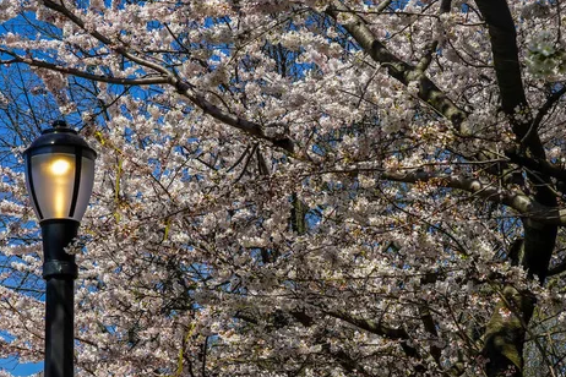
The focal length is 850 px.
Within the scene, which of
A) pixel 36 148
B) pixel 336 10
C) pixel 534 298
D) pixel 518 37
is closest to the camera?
pixel 36 148

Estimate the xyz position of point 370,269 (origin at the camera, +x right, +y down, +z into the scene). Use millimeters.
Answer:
(571, 531, 5525)

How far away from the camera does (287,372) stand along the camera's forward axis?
7.28 metres

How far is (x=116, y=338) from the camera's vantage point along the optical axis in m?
7.31

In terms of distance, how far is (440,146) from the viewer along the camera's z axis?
4114mm

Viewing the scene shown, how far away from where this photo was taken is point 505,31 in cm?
421

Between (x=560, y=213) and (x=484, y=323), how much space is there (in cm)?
257

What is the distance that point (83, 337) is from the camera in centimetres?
785

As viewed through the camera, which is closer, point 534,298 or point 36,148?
point 36,148

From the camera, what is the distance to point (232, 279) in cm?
561

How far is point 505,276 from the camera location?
17.2ft

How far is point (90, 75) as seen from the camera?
4196 mm

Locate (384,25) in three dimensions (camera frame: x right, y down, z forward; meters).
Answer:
(0.65, -1.05, 5.41)

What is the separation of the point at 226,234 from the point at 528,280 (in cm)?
211

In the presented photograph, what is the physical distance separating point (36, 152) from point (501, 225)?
16.6ft

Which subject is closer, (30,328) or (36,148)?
(36,148)

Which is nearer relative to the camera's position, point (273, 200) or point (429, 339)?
point (273, 200)

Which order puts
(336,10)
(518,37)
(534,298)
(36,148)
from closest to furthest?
(36,148) < (336,10) < (534,298) < (518,37)

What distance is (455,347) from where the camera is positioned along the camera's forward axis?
689 cm

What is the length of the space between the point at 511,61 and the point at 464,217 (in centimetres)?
97

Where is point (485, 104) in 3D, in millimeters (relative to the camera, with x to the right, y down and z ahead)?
(1563, -647, 6523)

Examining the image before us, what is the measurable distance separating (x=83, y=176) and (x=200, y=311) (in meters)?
2.40

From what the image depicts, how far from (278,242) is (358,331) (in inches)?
46.4
